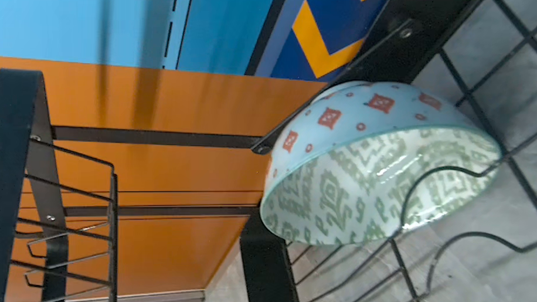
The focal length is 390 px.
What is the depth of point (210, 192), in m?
0.53
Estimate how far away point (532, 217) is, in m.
0.17
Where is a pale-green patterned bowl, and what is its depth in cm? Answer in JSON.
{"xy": [377, 166], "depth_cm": 25.8}
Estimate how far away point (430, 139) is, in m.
0.23
